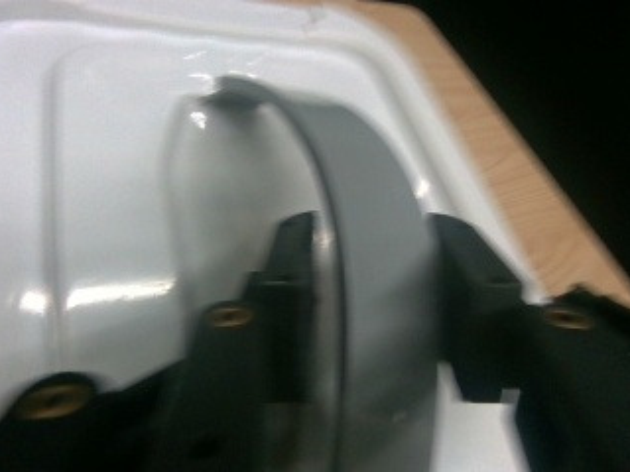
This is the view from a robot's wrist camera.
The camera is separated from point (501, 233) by 376 millimetres.
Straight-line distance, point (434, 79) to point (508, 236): 207 millimetres.
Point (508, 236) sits 377 millimetres from the camera.
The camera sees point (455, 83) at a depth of 489 millimetres.
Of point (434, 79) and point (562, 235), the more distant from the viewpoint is point (434, 79).
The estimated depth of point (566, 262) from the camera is 389 millimetres.
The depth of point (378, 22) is 498 millimetres.
